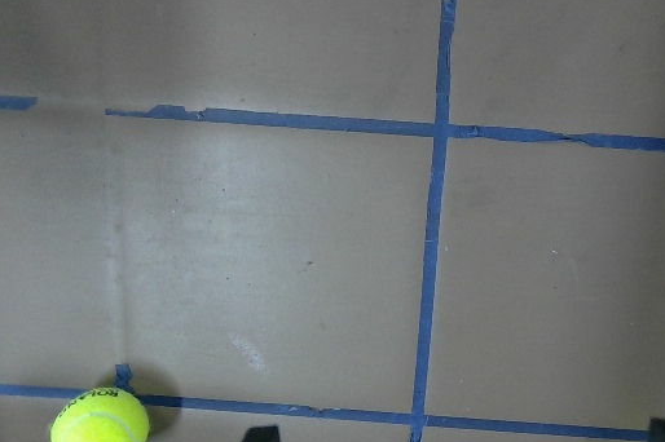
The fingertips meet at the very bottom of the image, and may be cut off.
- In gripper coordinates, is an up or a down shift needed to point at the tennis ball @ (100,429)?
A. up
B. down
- B.
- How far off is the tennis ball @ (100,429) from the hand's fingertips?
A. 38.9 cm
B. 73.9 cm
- A.
